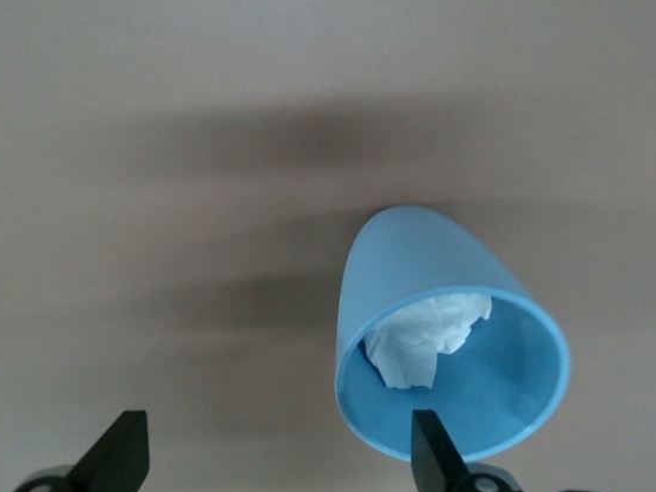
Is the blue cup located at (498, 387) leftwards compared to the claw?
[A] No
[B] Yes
A
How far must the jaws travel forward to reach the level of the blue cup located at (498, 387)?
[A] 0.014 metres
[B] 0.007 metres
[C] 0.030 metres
C
